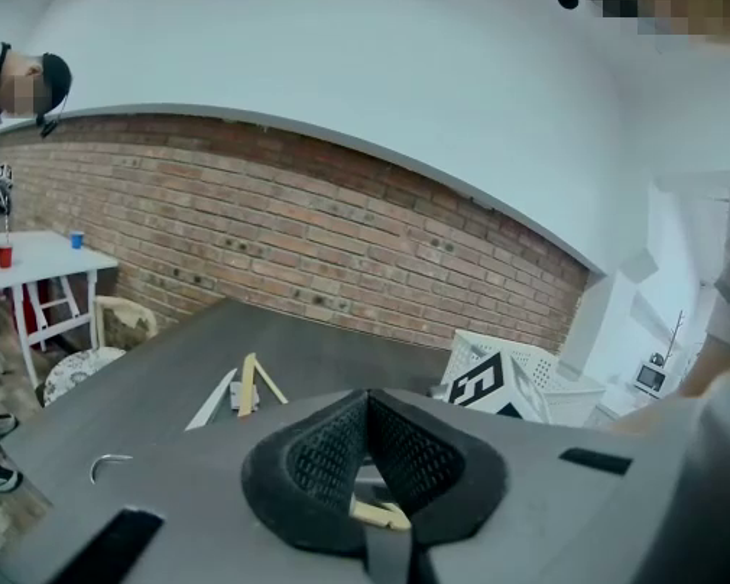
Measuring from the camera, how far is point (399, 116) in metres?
0.610

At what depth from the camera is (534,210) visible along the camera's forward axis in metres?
0.747

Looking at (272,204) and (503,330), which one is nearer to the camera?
(272,204)

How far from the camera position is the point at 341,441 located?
8.3 centimetres

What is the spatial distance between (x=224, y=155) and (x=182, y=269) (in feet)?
1.593

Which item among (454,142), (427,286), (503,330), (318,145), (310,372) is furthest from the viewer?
(503,330)

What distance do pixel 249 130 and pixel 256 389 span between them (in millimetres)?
886

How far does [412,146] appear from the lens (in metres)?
0.640

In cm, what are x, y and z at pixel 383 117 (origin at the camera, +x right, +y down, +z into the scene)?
(6.2, -58.3, 60.6)

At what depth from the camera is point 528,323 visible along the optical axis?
1014 mm

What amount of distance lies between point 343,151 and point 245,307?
0.695 metres

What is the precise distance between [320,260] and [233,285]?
0.359 m

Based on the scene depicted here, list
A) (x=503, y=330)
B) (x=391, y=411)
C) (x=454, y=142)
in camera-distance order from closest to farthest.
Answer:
(x=391, y=411) < (x=454, y=142) < (x=503, y=330)

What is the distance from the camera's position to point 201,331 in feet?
1.660

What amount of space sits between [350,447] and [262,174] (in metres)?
0.887

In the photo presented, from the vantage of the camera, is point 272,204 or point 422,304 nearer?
point 272,204

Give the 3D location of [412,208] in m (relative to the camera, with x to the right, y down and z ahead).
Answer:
(0.188, -0.327, 0.810)

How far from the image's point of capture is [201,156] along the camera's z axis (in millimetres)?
653

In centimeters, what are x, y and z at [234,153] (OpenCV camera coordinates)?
(-50.1, -52.4, 67.3)

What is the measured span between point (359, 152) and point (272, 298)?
2.122 ft

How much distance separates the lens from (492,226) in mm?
869

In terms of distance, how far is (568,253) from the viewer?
2.992ft

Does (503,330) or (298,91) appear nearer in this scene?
(298,91)
